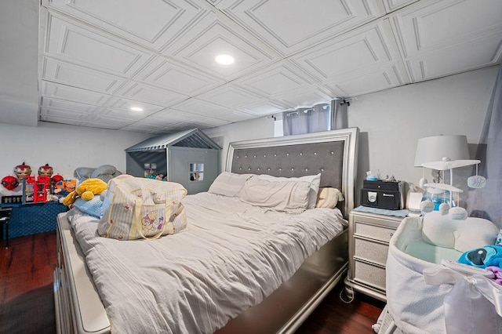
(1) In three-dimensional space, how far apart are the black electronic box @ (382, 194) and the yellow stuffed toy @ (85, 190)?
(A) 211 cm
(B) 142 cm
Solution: A
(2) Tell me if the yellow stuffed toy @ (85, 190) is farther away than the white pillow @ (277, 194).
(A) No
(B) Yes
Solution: A
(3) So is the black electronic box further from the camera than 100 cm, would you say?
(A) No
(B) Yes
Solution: B
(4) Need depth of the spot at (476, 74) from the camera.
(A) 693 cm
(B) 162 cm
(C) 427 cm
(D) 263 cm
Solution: B
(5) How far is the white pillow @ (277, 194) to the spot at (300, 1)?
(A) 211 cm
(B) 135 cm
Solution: B
